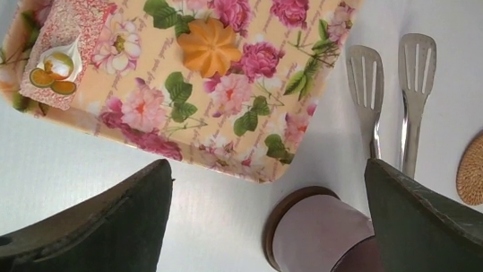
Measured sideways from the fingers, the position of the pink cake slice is 102 millimetres left.
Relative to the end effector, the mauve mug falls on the right.
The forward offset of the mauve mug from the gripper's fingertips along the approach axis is 26 millimetres.
